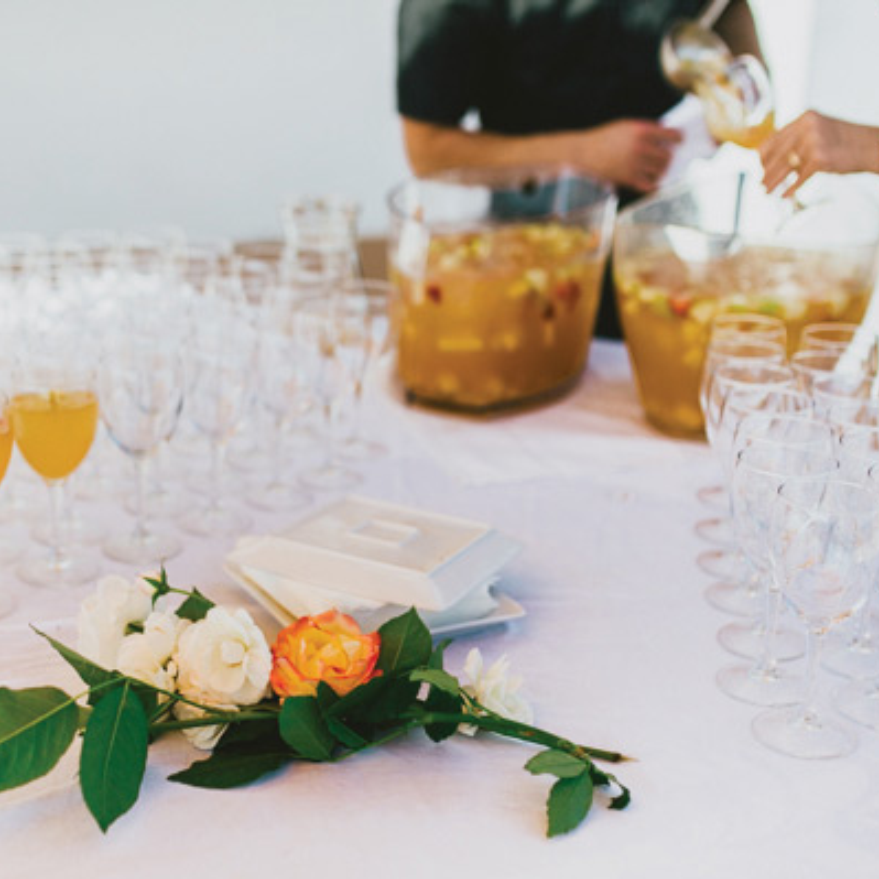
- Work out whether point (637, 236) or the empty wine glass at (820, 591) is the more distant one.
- Point (637, 236)
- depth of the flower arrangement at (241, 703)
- 1.12 metres
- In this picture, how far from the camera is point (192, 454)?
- 1.62 metres
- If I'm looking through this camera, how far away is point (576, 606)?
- 1.31 metres
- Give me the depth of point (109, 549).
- 1.41 metres
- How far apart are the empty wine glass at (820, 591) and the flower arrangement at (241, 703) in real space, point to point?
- 0.35 metres
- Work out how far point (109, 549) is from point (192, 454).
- 0.22 metres
